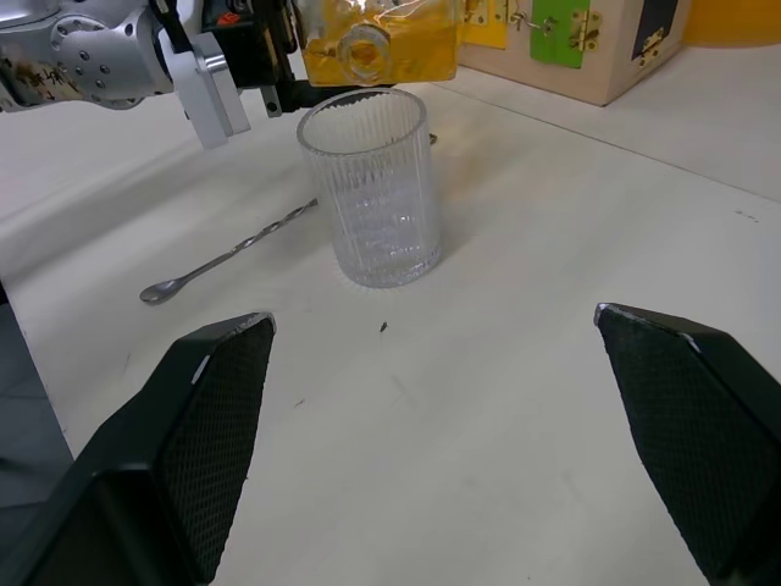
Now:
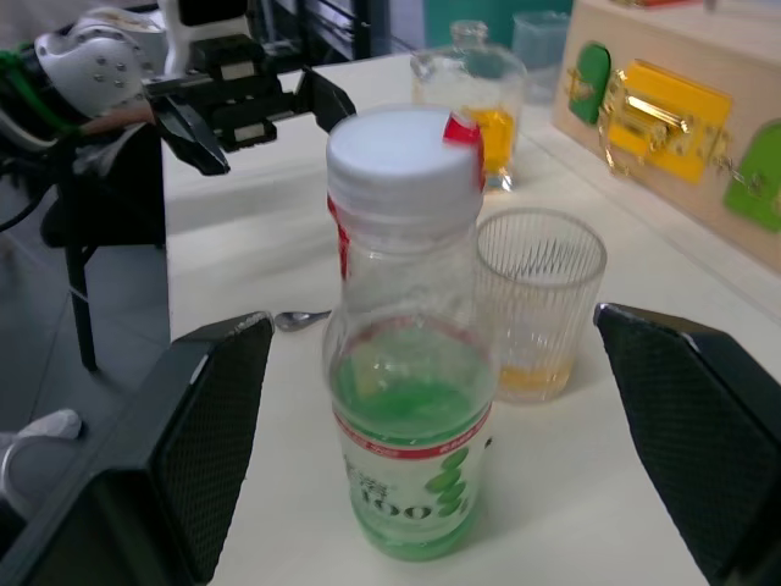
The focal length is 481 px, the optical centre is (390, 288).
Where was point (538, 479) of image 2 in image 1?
[438, 336]
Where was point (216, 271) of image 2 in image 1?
[62, 274]
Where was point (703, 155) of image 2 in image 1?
[501, 17]
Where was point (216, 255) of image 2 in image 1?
[57, 260]
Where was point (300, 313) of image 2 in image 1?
[163, 283]
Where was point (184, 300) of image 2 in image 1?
[34, 313]
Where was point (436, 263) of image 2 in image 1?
moved
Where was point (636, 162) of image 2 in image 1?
hidden
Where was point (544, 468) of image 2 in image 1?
[441, 325]
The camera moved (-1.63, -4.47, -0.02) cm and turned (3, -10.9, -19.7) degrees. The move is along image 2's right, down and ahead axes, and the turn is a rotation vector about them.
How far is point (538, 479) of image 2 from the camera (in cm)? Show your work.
Match in image 1: (438, 336)
Lens distortion: small
With the camera's turn undone = (438, 336) rotated by (-3, 10.9, 19.7) degrees = (508, 393)
Shift in y = 393 − 479 = -86 px
Pixels from centre = 393 − 288 = 105 px
Depth = (focal length × move down − pixels from centre × move ahead) ÷ shift = (481 × (-4.47) − 105 × (-0.02)) ÷ (-86) = (-2150.07 − (-2.1)) ÷ (-86) = -2147.97 ÷ (-86) = 25.0 cm
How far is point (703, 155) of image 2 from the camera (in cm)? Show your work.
Match in image 1: (501, 17)
Lens distortion: small
With the camera's turn undone = (501, 17) rotated by (-3, 10.9, 19.7) degrees = (685, 100)
Shift in y = 100 − 155 = -55 px
Pixels from centre = 100 − 288 = -188 px
Depth = (focal length × move down − pixels from centre × move ahead) ÷ shift = (481 × (-4.47) − (-188) × (-0.02)) ÷ (-55) = (-2150.07 − 3.76) ÷ (-55) = -2153.83 ÷ (-55) = 39.2 cm
